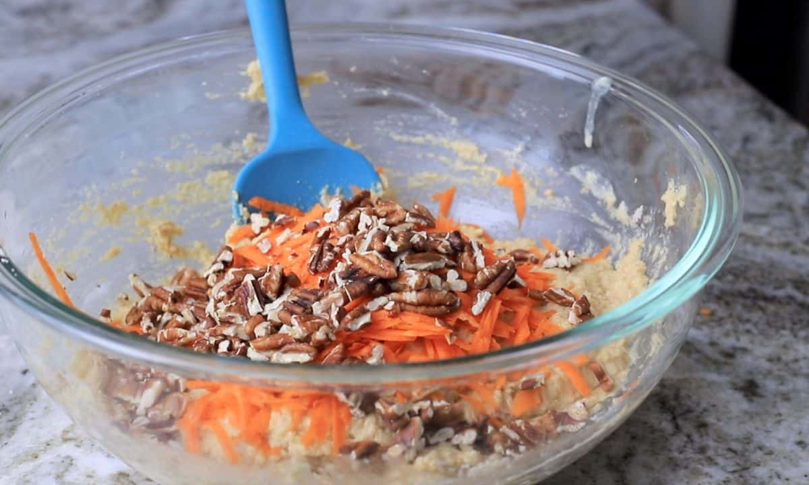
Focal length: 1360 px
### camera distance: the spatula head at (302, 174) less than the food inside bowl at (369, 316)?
nope

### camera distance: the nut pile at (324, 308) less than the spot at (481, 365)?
nope

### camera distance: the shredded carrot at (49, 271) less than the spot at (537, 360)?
nope

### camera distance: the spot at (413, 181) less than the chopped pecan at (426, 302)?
nope

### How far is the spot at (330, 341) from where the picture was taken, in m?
around 0.432 m

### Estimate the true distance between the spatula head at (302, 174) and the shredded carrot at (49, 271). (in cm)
around 11.5 cm

